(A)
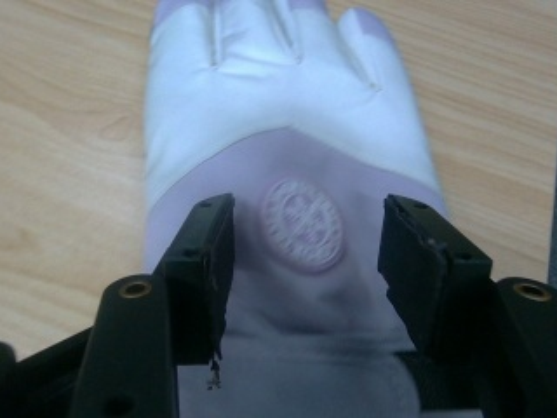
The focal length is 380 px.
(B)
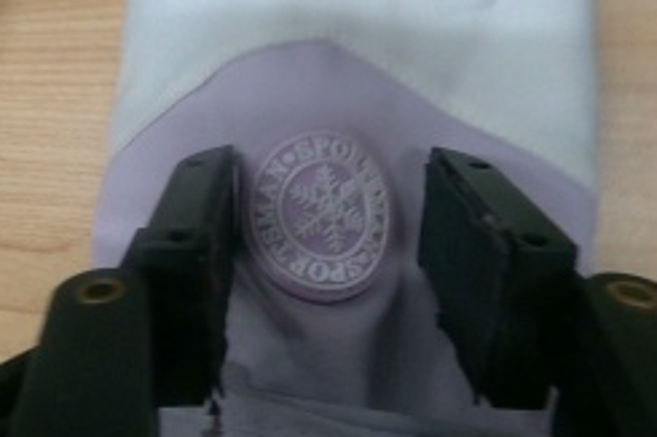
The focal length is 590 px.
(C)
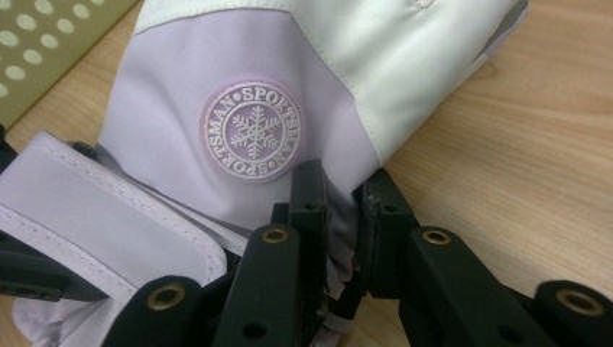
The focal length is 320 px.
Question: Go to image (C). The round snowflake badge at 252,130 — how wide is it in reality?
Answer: 1.0 inches

